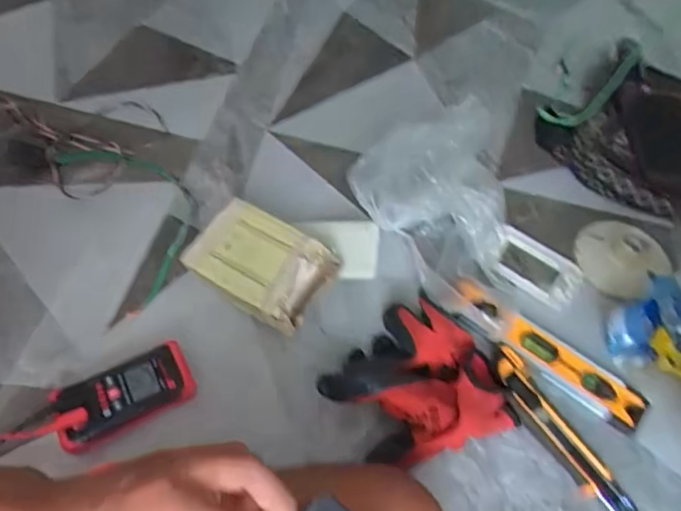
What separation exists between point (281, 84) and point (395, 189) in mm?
371

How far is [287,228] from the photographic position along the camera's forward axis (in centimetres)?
54.5

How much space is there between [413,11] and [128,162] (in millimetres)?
605

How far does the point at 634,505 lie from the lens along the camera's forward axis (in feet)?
1.52

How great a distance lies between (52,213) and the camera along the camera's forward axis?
0.63 m

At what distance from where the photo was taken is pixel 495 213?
0.61 m

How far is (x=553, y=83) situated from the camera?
822 millimetres

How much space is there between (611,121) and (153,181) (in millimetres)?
632

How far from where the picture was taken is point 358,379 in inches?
18.92

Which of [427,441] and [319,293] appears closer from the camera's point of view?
[427,441]

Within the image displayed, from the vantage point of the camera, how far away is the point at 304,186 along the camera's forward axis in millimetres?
645

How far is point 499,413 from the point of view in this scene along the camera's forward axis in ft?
1.58

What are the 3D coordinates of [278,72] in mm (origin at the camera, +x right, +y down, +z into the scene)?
(-93, -275, 799)

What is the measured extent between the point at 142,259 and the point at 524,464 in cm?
45.7

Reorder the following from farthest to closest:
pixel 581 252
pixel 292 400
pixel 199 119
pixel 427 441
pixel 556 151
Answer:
pixel 199 119, pixel 556 151, pixel 581 252, pixel 292 400, pixel 427 441

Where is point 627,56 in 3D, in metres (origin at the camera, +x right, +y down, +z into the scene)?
(0.428, -0.297, 0.791)

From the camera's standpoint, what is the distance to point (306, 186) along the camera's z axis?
2.114 ft

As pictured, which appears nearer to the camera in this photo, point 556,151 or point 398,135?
point 398,135

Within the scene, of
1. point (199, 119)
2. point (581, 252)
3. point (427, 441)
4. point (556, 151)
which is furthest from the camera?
point (199, 119)

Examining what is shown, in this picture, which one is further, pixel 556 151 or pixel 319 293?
pixel 556 151

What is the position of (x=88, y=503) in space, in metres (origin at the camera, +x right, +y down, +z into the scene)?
(-0.123, 0.122, 0.260)

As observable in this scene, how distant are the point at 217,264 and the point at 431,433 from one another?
10.34 inches

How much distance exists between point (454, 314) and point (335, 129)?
389 mm
